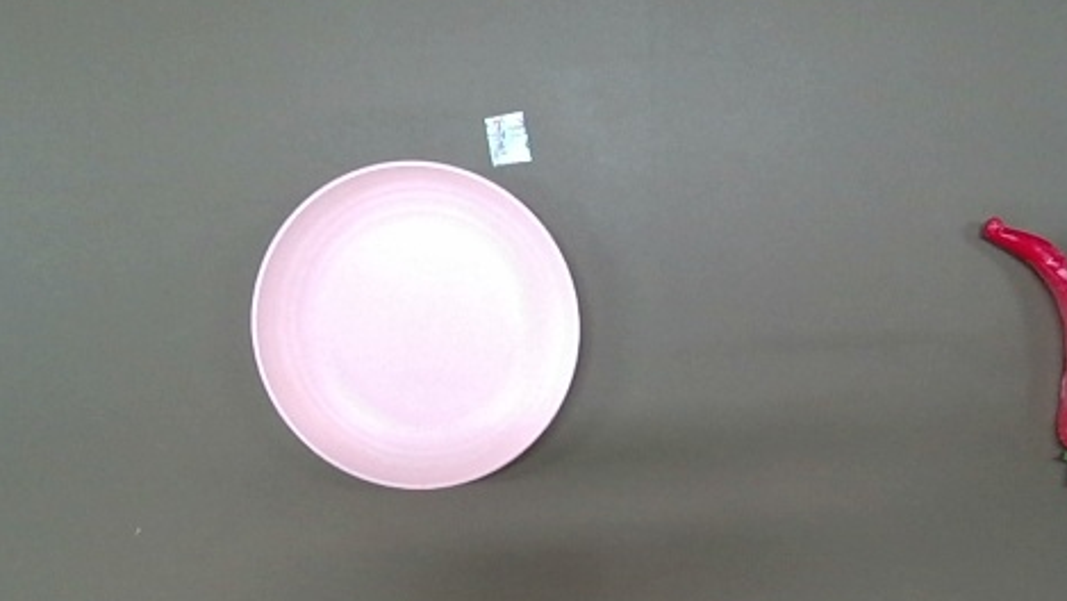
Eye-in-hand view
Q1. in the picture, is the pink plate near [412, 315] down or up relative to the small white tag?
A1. down

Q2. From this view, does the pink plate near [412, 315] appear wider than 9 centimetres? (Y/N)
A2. Y

